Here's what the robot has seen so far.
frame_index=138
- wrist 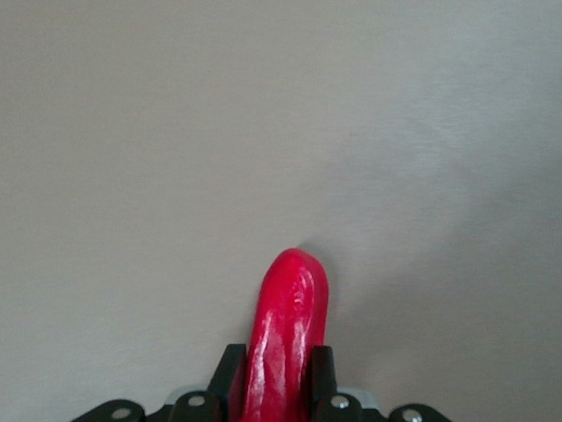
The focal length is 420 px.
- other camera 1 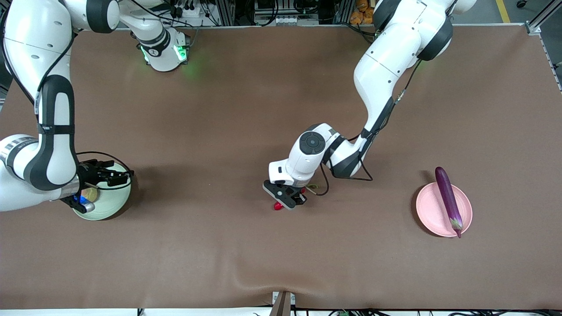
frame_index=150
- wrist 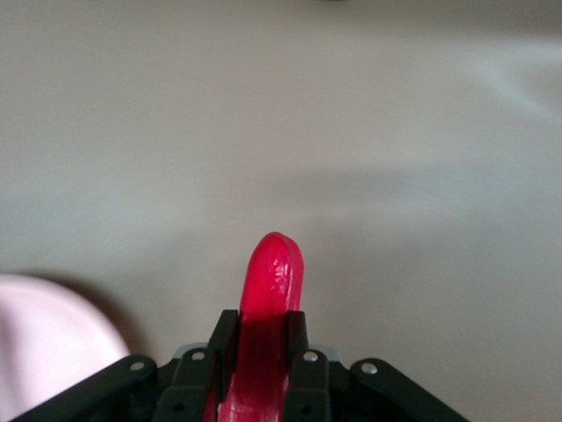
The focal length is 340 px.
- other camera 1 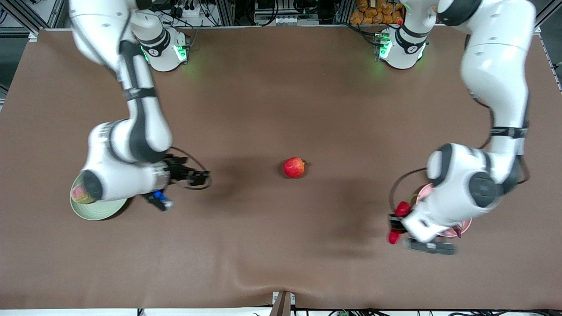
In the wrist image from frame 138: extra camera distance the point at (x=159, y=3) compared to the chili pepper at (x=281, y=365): 65 millimeters
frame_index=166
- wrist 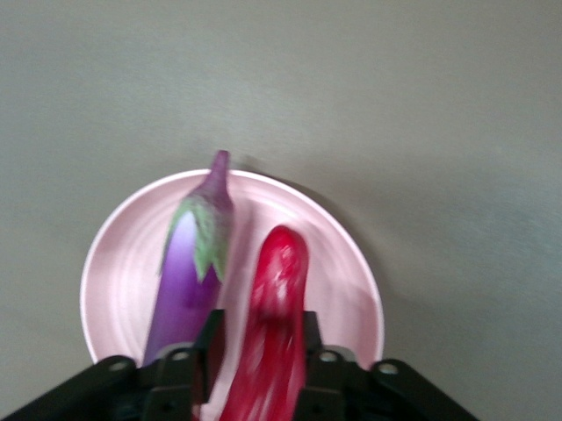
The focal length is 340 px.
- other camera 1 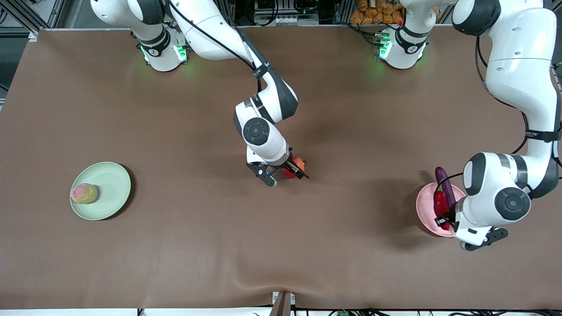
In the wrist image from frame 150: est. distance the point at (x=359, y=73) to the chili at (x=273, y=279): 238 millimeters
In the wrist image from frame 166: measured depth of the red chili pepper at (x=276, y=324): 163 millimeters
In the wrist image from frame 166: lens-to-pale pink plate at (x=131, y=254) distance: 237 millimeters
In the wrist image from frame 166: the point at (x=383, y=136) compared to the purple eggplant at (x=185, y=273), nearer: the purple eggplant at (x=185, y=273)
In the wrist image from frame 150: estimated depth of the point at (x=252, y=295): 153 millimeters
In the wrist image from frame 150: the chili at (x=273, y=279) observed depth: 153 millimeters
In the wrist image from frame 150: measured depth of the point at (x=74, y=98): 288 millimeters
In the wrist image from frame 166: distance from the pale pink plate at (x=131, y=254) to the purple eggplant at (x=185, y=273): 75 millimeters
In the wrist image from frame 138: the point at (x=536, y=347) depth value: 170 millimeters
